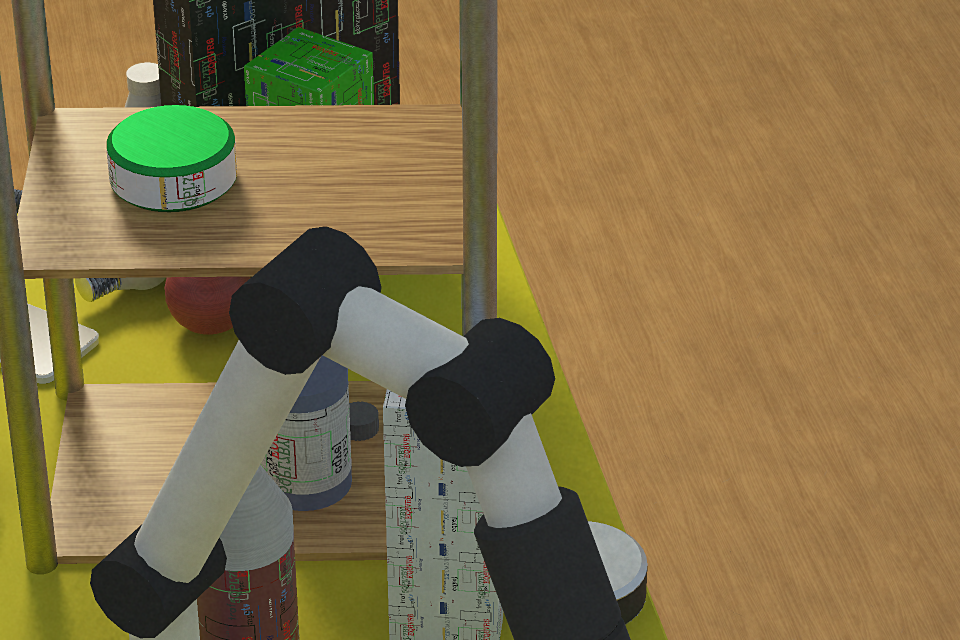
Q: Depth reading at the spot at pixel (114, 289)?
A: 2.22 metres
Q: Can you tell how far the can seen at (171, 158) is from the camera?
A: 1.87 metres
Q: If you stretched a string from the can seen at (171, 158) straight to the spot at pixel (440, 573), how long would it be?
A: 0.32 metres
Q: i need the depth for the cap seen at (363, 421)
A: 2.07 metres
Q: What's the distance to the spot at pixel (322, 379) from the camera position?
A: 1.96 metres
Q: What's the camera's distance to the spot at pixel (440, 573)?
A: 1.87 metres
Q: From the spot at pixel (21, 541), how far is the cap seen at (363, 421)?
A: 0.26 metres
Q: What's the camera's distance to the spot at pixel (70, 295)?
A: 2.08 metres
